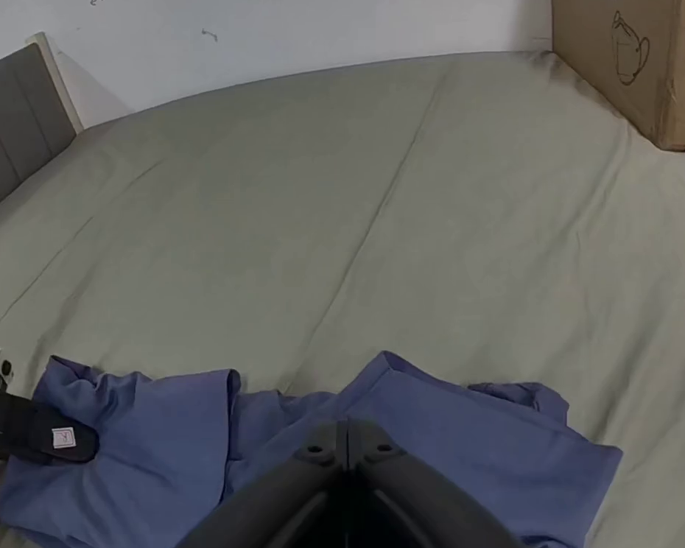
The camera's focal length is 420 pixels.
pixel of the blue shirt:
column 477, row 451
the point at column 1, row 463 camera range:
29.2 centimeters.
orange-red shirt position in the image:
Not in this picture.
